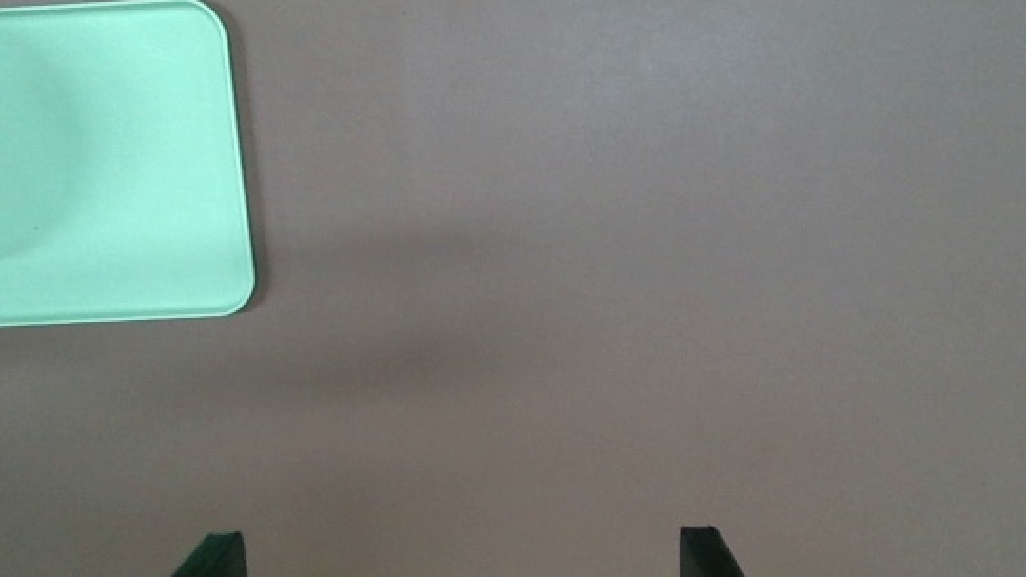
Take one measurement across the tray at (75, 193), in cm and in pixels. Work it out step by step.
True span ≈ 26.8 cm
Edges: (64, 6), (78, 320)
Span in pixels = √((78 − 64)² + (320 − 6)²) = 314 px
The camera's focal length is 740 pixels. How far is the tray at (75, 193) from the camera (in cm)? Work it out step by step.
Distance = focal length × true span / span in pixels = 740 × 26.8 / 314 = 63.2 cm
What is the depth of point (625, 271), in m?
0.63
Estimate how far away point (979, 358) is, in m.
0.64
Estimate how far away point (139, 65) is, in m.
0.61
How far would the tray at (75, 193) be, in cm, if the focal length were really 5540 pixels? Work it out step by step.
Distance = focal length × true span / span in pixels = 5540 × 26.8 / 314 = 472.8 cm
